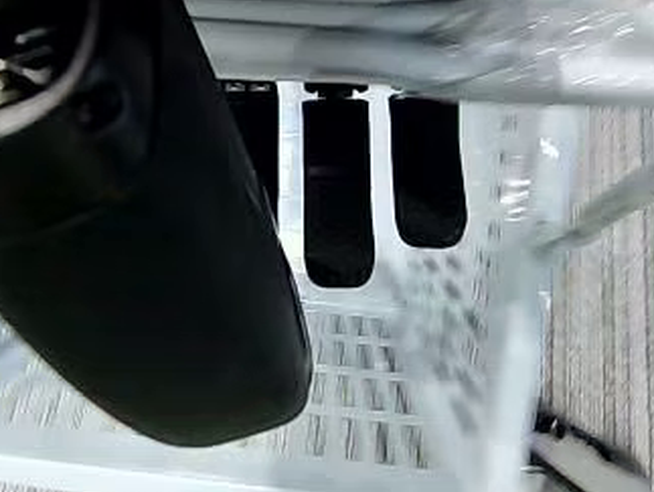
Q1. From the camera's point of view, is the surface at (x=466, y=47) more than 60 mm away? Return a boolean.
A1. true

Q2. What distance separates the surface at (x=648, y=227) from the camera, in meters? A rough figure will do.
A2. about 0.64 m

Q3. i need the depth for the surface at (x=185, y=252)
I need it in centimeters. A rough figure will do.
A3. about 6 cm

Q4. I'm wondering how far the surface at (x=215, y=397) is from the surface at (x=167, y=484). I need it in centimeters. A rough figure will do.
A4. about 20 cm

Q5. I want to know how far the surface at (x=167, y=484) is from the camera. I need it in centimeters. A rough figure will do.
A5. about 26 cm

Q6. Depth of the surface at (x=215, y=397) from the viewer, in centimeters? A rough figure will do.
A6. about 8 cm

